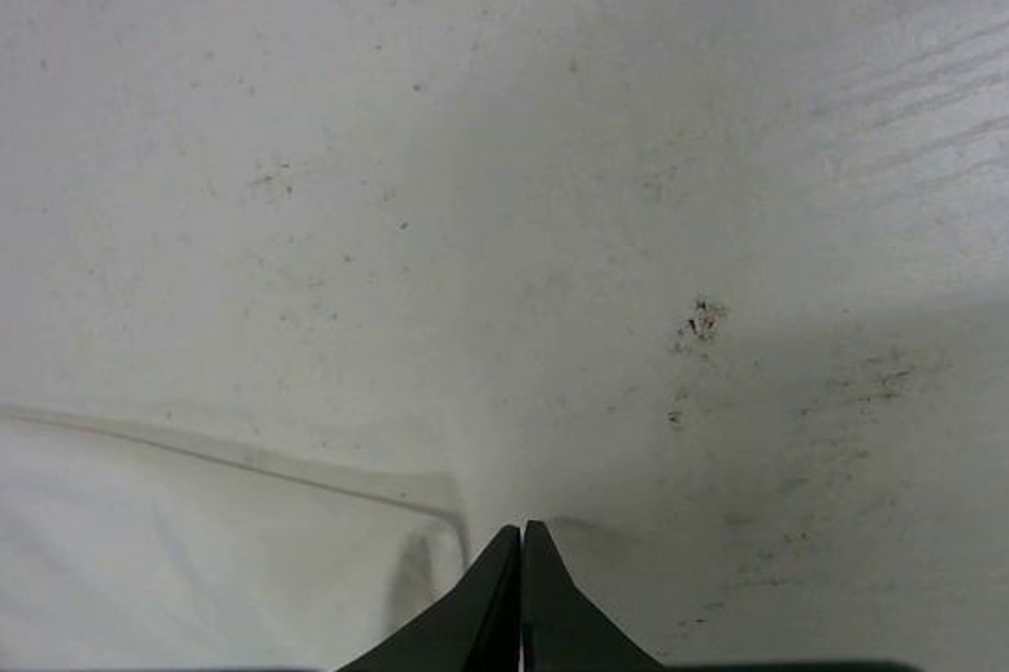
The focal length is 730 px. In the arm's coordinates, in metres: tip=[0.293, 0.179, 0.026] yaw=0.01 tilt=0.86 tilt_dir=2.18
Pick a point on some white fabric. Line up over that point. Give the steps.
White fabric: at (110, 554)
Where the gripper would land: (546, 528)
Offset right in the picture ≈ -0.179 m
Offset up in the picture ≈ -0.037 m
Picture right, in the arm's axes = (cos(yaw), sin(yaw)) = (cos(0.01), sin(0.01)) = (1.000, 0.010)
Picture up, in the arm's axes = (-sin(yaw), cos(yaw)) = (-0.010, 1.000)
Move = offset right × picture right + offset up × picture up = -0.179 × (1.000, 0.010) + (-0.037) × (-0.010, 1.000) = (-0.179, -0.039) m
New position = tip + move = (0.293, 0.179) + (-0.179, -0.039) = (0.114, 0.140) m
Distance to move = √((-0.179)² + (-0.039)²) = 0.183 m
Lined up before the move (within 0.02 m)? 0.183 ≥ 0.02, so no
